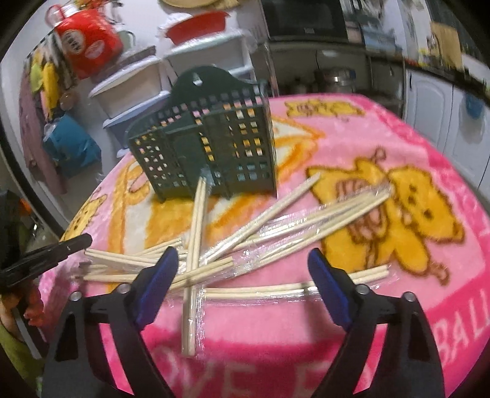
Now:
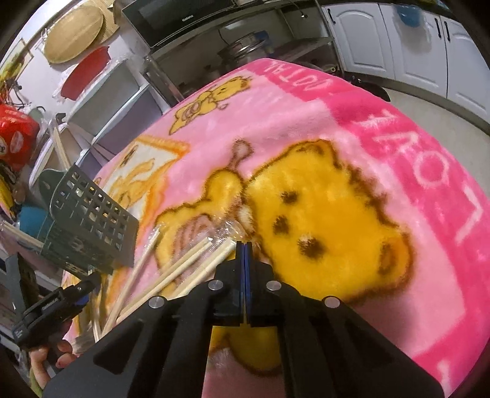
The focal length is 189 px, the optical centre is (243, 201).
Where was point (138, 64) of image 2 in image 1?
[251, 46]
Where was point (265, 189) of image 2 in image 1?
[400, 179]
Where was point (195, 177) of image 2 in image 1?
[343, 155]
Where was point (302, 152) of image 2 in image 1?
[415, 170]
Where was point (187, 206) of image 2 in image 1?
[342, 170]
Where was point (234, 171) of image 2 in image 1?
[374, 163]
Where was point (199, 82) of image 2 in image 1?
[286, 88]
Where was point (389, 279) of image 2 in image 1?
[457, 236]
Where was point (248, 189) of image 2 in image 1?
[390, 175]
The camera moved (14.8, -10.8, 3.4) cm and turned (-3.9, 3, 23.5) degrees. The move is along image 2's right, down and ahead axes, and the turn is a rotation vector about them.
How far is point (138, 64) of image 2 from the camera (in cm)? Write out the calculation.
In image 1: (251, 46)
Lens distortion: too large to triangulate
Estimated depth ≈ 50.8 cm
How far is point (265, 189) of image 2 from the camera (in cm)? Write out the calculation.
In image 1: (400, 179)
Lens distortion: too large to triangulate
Estimated depth ≈ 15.3 cm
